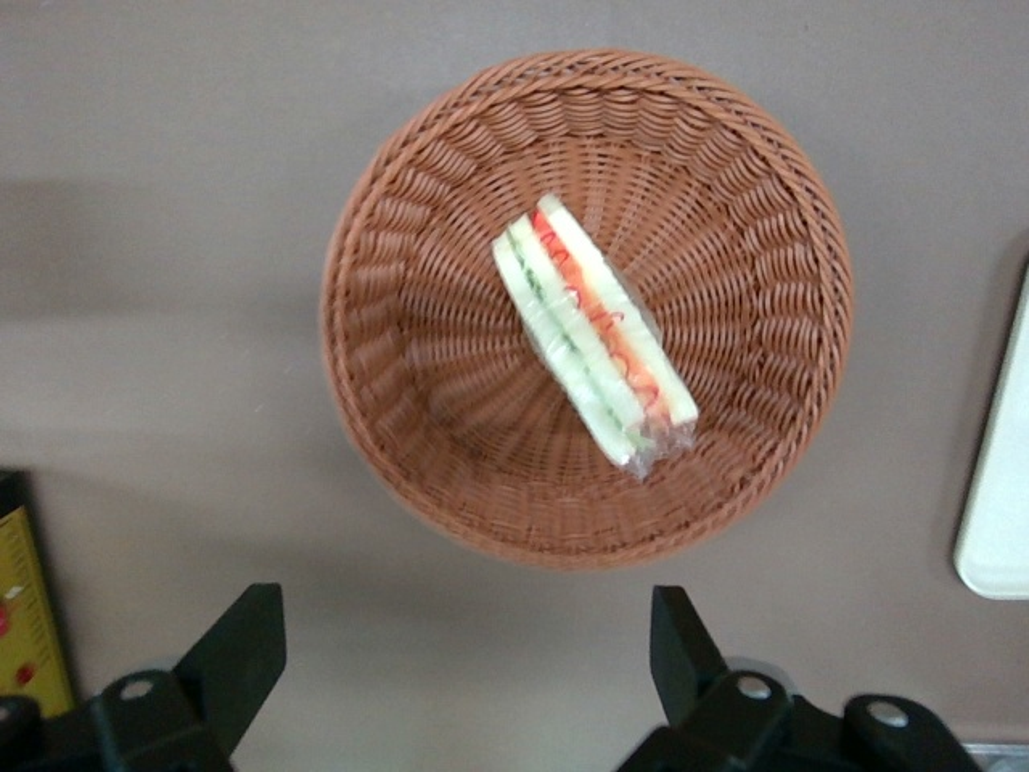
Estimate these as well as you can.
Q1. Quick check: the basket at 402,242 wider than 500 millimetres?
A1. no

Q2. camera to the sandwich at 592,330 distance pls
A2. 30.3 centimetres

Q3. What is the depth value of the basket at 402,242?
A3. 36.2 centimetres

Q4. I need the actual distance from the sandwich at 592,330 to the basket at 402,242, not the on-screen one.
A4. 13.2 centimetres

